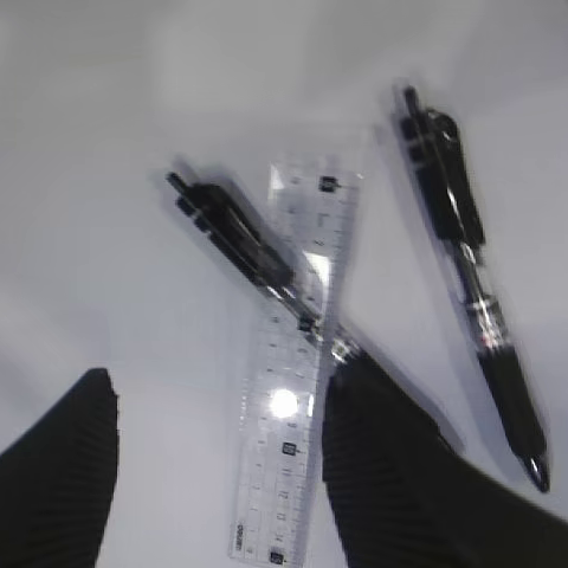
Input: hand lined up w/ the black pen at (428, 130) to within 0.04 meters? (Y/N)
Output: N
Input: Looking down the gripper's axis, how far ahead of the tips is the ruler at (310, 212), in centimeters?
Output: about 8.0 centimeters
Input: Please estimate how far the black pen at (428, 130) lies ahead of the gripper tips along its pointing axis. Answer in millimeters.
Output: about 84 millimeters
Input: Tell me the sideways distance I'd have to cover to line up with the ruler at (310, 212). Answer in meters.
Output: right by 0.032 meters
